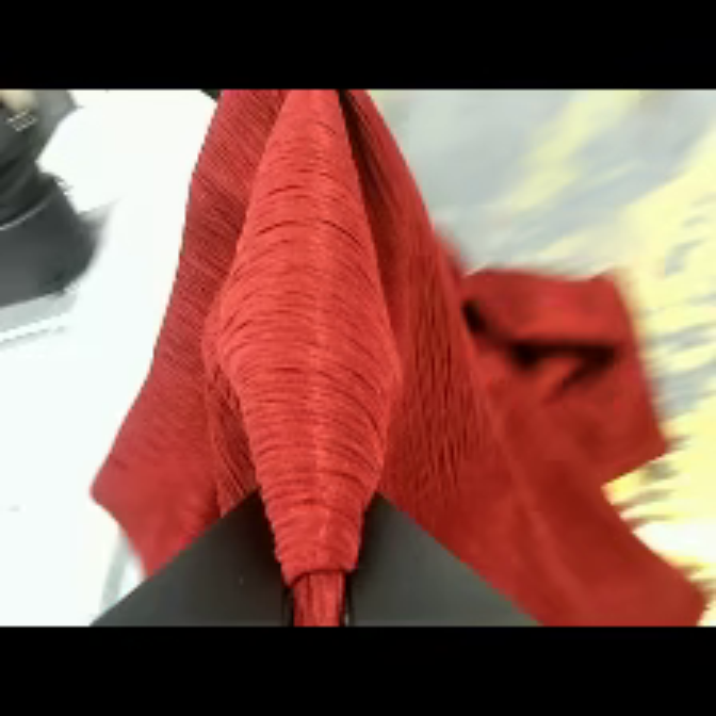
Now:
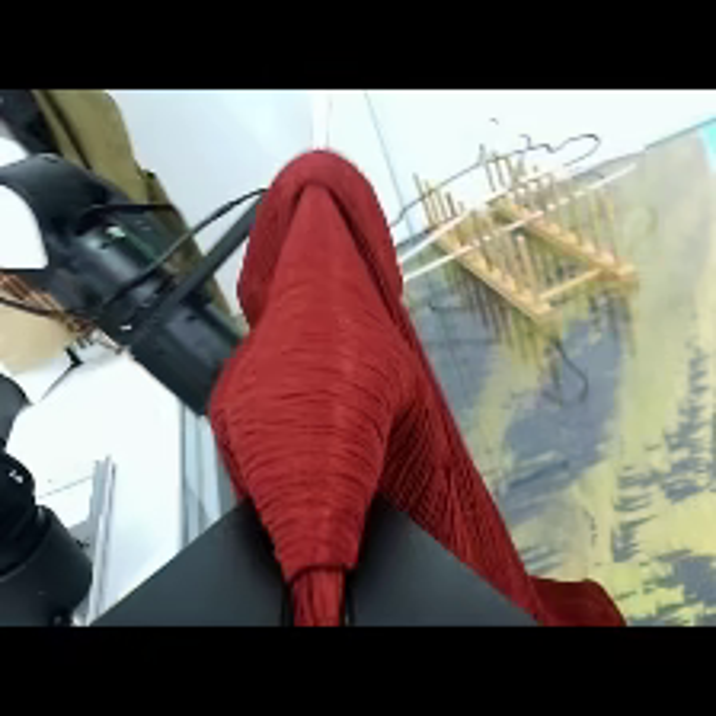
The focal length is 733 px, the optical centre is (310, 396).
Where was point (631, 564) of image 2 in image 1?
[667, 284]
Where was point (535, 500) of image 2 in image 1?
[577, 221]
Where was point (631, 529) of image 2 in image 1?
[679, 250]
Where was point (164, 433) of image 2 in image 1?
[191, 135]
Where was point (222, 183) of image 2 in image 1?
out of view
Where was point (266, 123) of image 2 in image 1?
out of view
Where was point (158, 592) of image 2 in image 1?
on the gripper
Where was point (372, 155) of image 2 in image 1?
out of view
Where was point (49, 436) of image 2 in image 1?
[80, 139]
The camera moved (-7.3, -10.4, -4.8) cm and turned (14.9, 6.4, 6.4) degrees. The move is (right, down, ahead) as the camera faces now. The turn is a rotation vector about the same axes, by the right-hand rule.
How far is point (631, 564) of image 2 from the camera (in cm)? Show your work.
Same point in image 1: (667, 284)
Lens distortion: small
Without the rotation = (667, 284) rotated by (-14.9, -6.4, -6.4) degrees = (564, 444)
Shift in y = 444 - 564 = -120 px
Pixels from centre = 444 - 396 = 48 px
Depth = (focal length * move down - pixels from centre * move ahead) / shift = (733 * (-10.4) - 48 * (-4.8)) / (-120) = (-7623.2 - (-230.4)) / (-120) = -7392.8 / (-120) = 61.6 cm
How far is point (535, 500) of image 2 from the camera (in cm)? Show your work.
Same point in image 1: (577, 221)
Lens distortion: small
Without the rotation = (577, 221) rotated by (-14.9, -6.4, -6.4) degrees = (471, 395)
Shift in y = 395 - 500 = -105 px
Pixels from centre = 395 - 396 = -1 px
Depth = (focal length * move down - pixels from centre * move ahead) / shift = (733 * (-10.4) - (-1) * (-4.8)) / (-105) = (-7623.2 - 4.8) / (-105) = -7628 / (-105) = 72.6 cm
